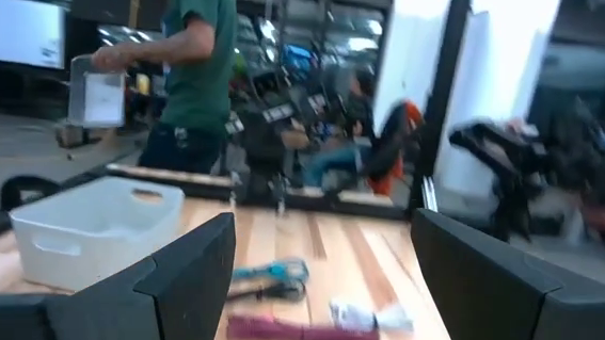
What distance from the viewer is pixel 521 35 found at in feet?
12.629

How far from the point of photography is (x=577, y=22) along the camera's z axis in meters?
4.078

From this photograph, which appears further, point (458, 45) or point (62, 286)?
point (458, 45)

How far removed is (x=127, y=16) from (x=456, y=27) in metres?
4.423

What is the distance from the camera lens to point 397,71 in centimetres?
439.2

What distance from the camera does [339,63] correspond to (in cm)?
460.1

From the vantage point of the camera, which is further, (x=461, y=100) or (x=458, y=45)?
(x=461, y=100)

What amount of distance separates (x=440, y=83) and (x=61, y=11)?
4776 mm

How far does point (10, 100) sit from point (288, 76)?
5.509 metres

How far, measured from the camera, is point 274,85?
598 millimetres

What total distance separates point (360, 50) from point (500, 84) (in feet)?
5.677

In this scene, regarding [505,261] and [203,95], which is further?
[203,95]

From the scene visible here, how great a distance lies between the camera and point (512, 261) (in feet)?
0.231

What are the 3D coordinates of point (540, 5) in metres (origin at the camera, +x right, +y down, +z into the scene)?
(2.544, -1.760, 3.721)

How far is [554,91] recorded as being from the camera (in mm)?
4278

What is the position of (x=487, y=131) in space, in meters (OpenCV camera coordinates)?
(0.454, -0.095, 0.860)

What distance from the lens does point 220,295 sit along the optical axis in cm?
8.9

